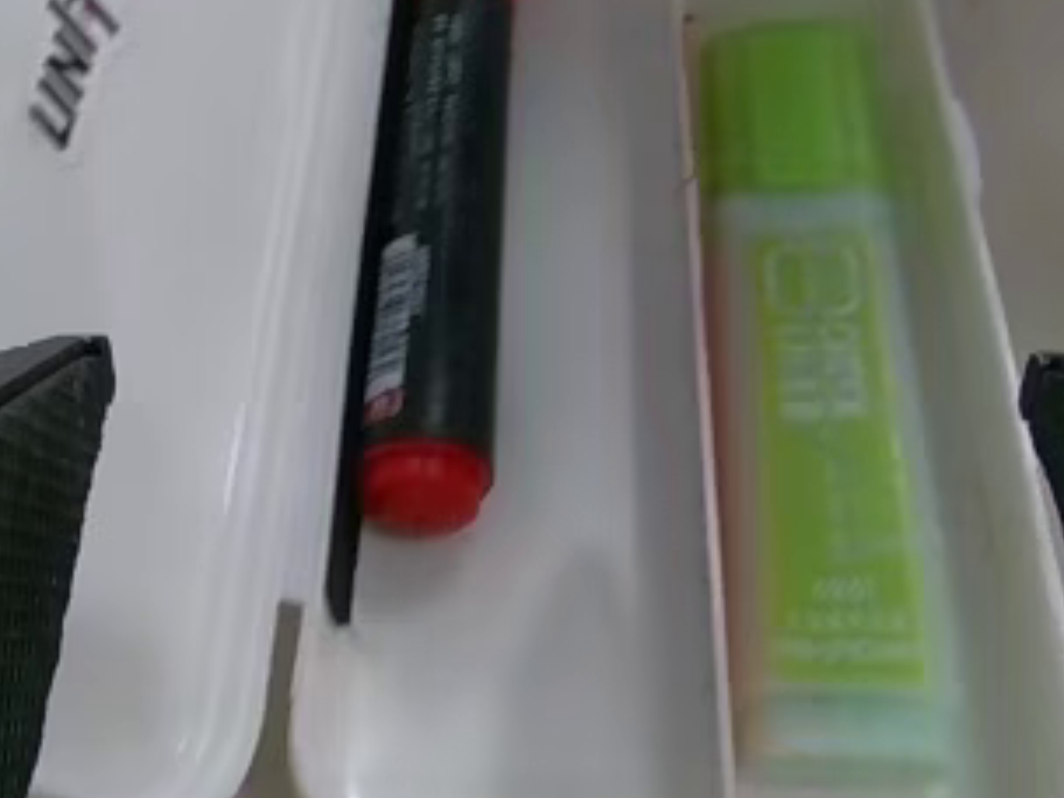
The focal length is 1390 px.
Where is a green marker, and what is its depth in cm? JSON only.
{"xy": [845, 694], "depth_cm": 15.9}
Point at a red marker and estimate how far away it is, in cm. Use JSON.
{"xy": [432, 358], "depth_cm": 18.5}
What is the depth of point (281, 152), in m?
0.207
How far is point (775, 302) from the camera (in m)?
0.191
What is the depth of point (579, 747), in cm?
16.8
